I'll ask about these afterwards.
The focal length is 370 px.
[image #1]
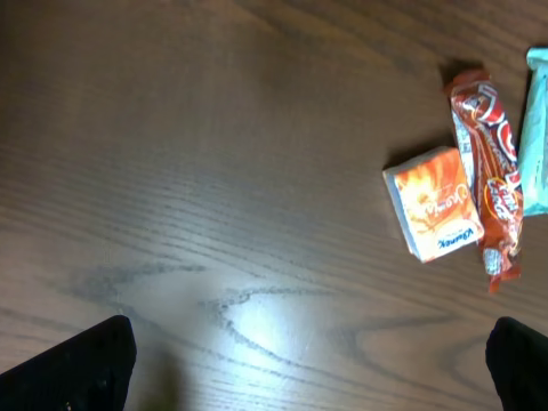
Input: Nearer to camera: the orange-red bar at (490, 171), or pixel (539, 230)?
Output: the orange-red bar at (490, 171)
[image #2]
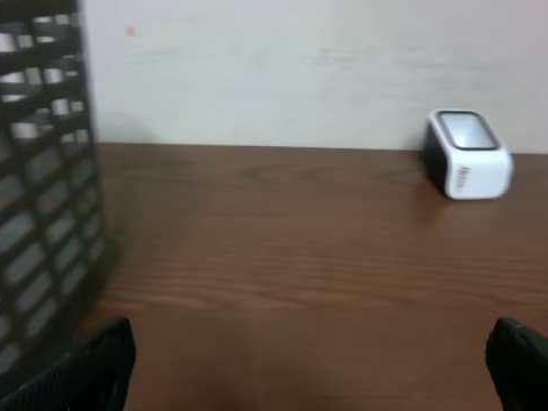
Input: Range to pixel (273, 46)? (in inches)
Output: 19.9 inches
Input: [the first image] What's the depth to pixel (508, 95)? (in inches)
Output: 10.4 inches
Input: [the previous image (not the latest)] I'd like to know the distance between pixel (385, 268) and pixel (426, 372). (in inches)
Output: 4.3 inches
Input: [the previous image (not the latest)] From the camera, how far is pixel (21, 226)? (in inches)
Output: 11.1 inches
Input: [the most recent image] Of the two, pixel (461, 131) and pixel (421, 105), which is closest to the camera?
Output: pixel (461, 131)
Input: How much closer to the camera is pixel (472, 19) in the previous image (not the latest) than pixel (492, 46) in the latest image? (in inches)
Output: 9.9 inches
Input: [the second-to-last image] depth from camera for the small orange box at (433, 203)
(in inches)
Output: 10.0 inches
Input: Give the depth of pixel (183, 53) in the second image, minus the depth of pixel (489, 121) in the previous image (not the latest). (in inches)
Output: 10.9 inches
